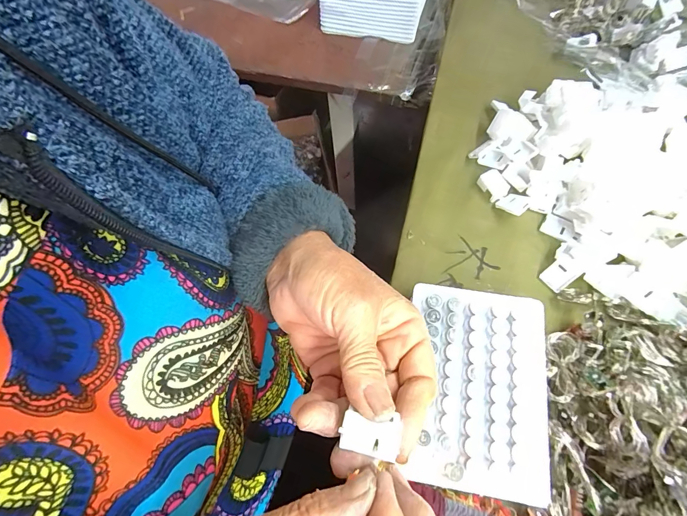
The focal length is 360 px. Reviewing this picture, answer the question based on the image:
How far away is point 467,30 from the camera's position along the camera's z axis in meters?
0.421

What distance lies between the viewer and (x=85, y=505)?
0.569 ft

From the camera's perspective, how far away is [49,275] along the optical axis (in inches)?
6.51

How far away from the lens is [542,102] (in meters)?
0.338

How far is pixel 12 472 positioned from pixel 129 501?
0.058 m

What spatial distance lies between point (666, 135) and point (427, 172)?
214 mm

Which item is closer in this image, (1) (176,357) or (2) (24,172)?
(2) (24,172)

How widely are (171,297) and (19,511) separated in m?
0.111

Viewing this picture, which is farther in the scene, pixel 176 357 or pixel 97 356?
pixel 176 357

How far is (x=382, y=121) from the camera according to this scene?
107.2 cm

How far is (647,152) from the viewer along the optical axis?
306 mm

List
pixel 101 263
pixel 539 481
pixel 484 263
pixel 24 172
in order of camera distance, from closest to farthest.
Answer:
pixel 24 172 < pixel 101 263 < pixel 539 481 < pixel 484 263

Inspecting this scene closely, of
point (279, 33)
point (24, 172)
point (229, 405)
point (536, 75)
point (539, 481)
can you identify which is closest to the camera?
point (24, 172)

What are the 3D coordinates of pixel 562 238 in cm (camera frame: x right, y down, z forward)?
(18.7, -1.7, 30.2)

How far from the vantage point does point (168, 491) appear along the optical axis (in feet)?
0.677

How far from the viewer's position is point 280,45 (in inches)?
19.19

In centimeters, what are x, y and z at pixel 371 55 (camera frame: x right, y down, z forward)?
(3.7, -26.7, 47.0)

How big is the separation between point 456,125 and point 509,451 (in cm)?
29.1

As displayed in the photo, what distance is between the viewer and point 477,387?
0.789ft

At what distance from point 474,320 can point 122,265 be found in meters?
0.228

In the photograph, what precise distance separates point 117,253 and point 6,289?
0.164 feet

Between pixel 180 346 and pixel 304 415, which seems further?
pixel 180 346

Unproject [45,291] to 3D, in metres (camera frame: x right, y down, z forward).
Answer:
(-0.137, 0.015, 0.166)
